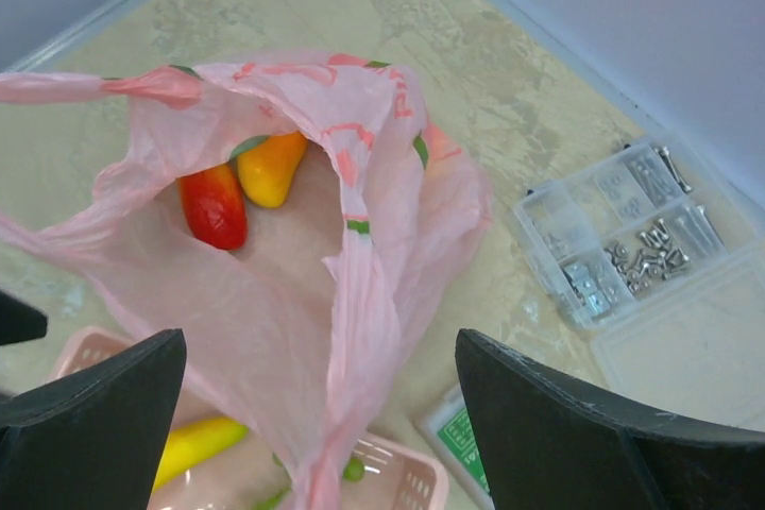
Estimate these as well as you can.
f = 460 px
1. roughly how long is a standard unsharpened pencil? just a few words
about 19 cm
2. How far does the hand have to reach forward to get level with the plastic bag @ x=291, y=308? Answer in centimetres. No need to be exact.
About 14 cm.
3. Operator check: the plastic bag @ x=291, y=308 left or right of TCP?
Left.
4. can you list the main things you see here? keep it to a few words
pink bag, toy-like fruit, basket, clear box of screws, green and white box
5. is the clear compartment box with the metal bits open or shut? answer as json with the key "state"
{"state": "open"}
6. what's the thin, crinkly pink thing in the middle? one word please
bag
